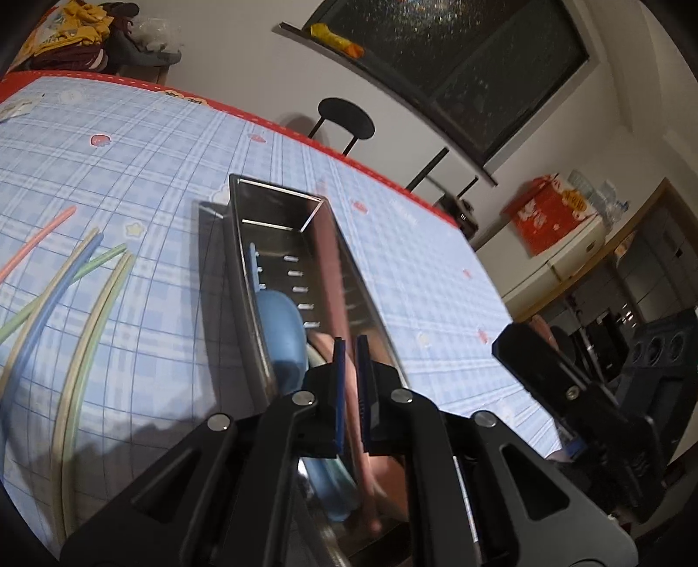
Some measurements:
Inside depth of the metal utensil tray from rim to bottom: 4.0 centimetres
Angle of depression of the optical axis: 36 degrees
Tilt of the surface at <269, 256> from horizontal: 2 degrees
